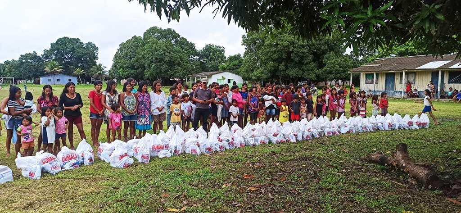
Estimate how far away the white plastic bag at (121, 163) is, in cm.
540.2
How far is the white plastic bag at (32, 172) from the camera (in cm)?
482.8
